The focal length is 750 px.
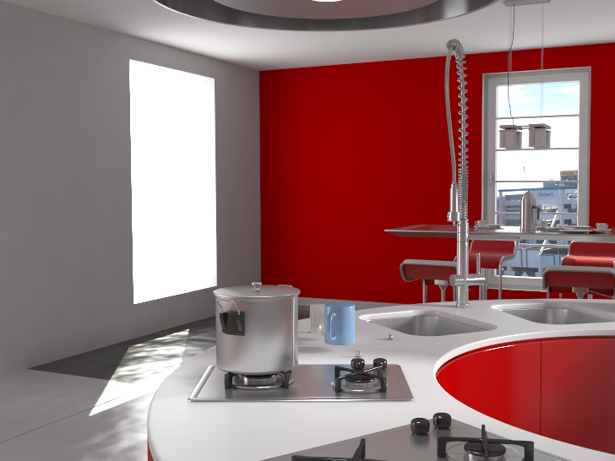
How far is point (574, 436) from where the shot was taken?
2240mm

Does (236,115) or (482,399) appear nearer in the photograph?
(482,399)

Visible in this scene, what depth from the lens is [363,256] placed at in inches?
312

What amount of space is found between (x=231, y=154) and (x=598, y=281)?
4549mm

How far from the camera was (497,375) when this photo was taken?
2.13m

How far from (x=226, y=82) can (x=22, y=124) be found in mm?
2781

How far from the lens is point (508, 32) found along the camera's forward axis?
627 cm

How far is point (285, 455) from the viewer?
3.89 ft

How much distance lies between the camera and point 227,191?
7820mm

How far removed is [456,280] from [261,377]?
1.19 metres

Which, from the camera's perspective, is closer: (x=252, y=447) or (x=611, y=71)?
(x=252, y=447)

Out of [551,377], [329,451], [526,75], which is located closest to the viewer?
[329,451]

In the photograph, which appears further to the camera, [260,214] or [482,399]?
[260,214]

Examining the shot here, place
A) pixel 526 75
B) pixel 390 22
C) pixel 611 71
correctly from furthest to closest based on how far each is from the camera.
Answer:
pixel 526 75 → pixel 611 71 → pixel 390 22

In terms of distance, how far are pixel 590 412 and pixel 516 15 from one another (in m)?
4.11

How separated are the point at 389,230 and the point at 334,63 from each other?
10.2ft

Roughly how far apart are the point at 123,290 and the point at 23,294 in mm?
1088

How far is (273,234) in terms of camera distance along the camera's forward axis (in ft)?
27.5

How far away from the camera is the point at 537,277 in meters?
7.25

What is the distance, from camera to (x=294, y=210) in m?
8.25

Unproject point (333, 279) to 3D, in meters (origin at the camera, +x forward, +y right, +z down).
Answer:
(8.09, 0.28, 0.52)

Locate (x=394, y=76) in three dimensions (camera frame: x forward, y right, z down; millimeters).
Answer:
(7655, 888, -1581)

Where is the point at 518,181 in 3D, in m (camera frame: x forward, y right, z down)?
(7.27, 2.06, -0.48)
